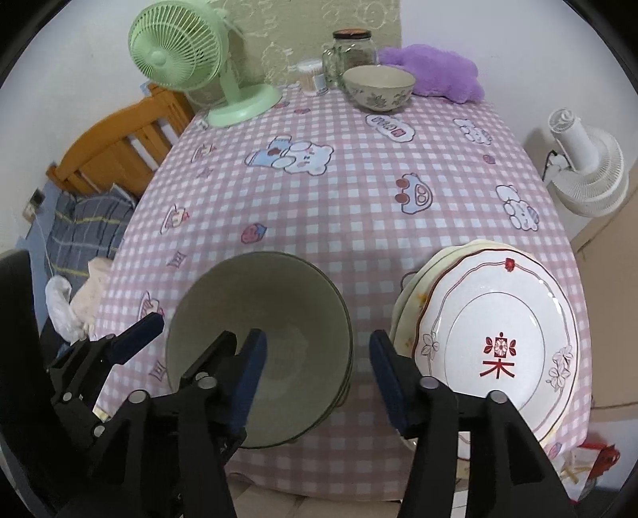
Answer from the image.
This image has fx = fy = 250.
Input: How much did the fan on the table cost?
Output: I can't tell its price from the photo.
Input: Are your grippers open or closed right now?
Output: Both of my visible grippers are open.
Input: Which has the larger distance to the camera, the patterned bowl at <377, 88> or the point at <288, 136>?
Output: It would be the point at <288, 136>.
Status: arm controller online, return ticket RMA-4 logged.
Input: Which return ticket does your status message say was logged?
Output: The logged return ticket is RMA-4.
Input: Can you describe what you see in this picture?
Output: I see two black grippers with blue-tipped fingers over a table with a checked cloth, which holds bowls, plates, a fan, a glass jar and a purple plush item, with a wooden chair and a white fan nearby.
